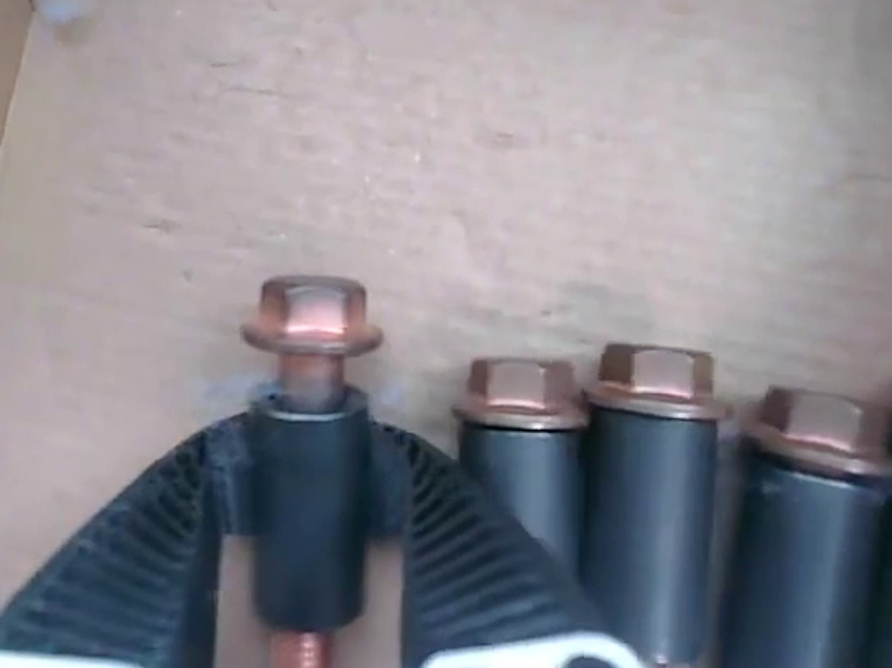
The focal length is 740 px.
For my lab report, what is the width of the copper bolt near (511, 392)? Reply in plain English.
About 0.4 in, judging by the image.
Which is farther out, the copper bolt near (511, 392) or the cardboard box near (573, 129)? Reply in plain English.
It's the cardboard box.
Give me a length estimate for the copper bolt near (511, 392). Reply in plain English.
It's 0.7 in long.
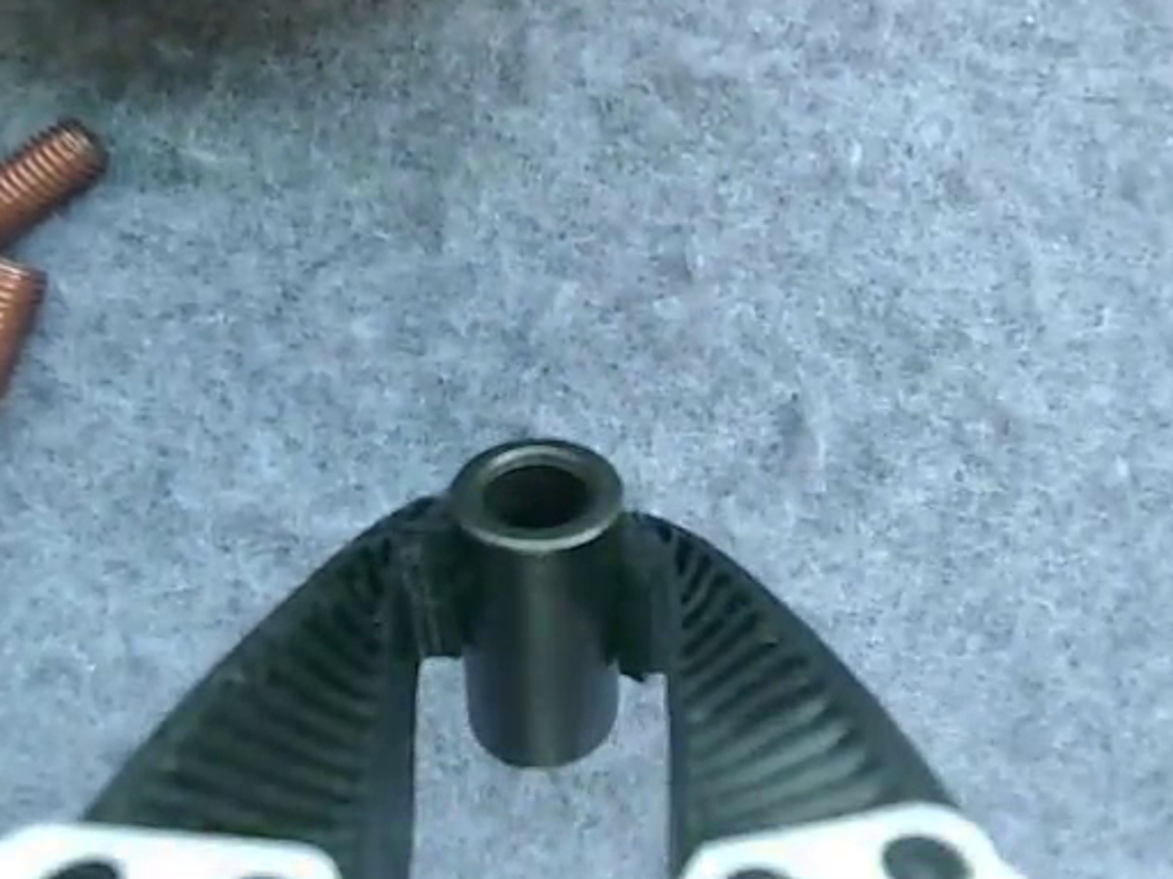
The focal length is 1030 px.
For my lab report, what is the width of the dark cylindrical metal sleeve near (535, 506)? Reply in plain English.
About 0.6 in, judging by the image.
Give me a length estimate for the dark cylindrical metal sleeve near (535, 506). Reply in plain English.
It's 1.5 in long.
